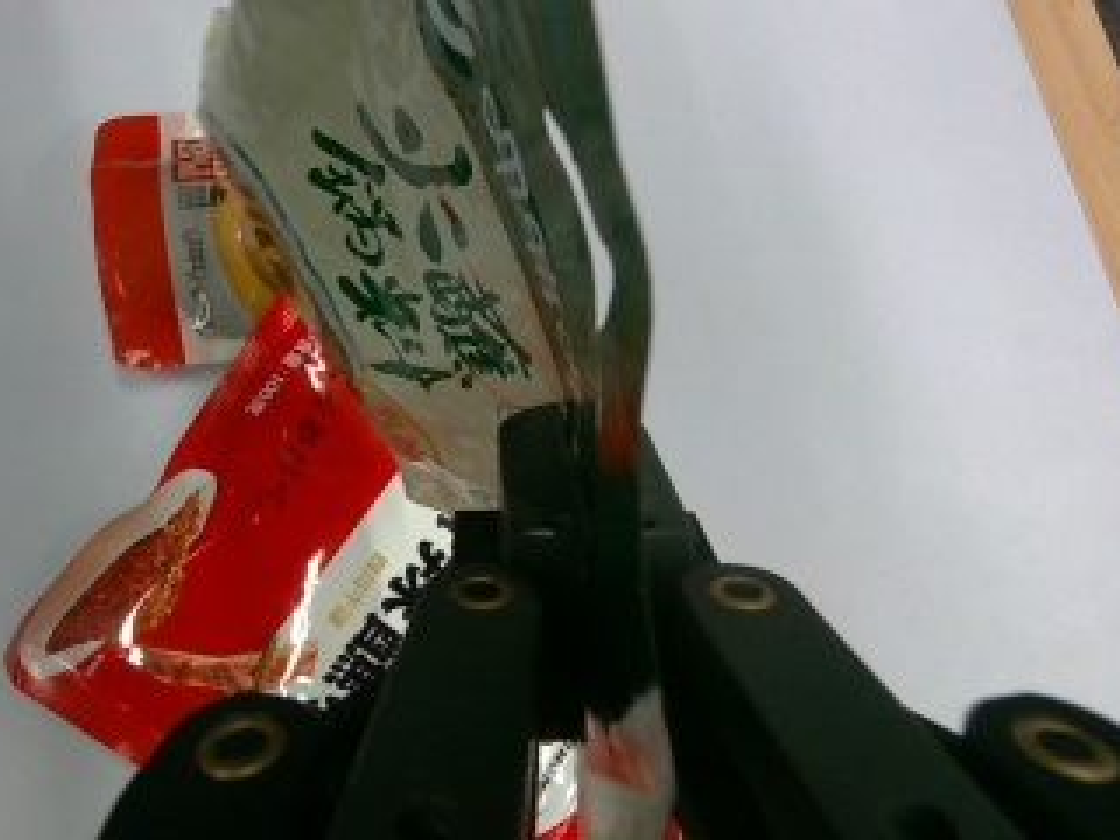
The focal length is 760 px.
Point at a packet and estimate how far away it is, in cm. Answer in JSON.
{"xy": [194, 271], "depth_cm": 24.5}
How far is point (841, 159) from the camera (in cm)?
33.2
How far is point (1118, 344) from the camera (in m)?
0.346
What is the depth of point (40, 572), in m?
0.234
